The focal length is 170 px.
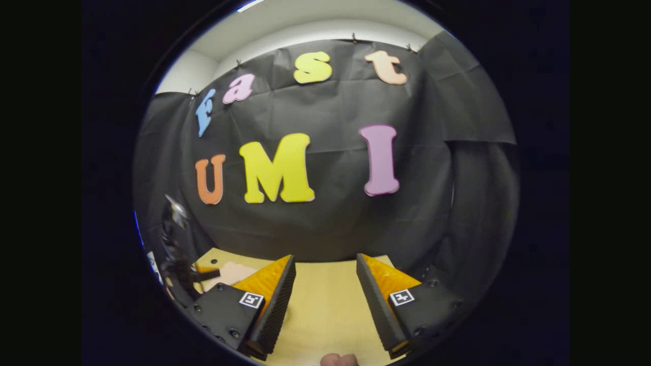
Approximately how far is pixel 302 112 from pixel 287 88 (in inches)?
7.86

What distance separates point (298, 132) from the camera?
64.7cm

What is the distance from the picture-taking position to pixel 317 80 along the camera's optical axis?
0.638 metres

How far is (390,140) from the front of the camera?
60.2 cm

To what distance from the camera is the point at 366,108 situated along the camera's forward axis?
24.61 inches

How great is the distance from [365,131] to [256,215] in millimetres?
642

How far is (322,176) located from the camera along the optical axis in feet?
2.102

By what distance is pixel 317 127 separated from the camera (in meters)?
0.639

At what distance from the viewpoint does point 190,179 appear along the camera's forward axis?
0.780 metres

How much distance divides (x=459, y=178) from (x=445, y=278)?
73.9cm

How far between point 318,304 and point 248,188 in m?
0.631

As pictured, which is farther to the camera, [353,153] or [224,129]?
[224,129]

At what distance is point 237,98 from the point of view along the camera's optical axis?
0.701 metres

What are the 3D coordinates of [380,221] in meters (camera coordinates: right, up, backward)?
(0.233, -0.180, -0.663)

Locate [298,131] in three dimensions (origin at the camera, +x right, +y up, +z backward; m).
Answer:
(-0.123, 0.262, -0.647)
